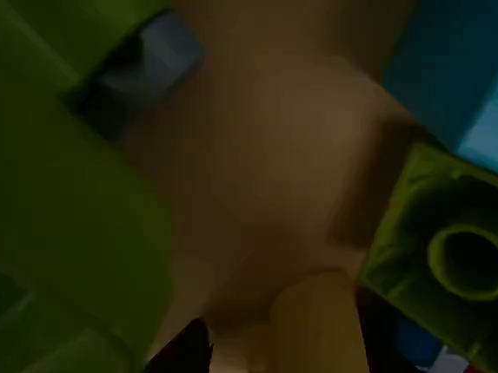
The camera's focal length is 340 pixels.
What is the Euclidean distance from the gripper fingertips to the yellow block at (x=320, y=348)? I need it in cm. Roughly 3.0 cm
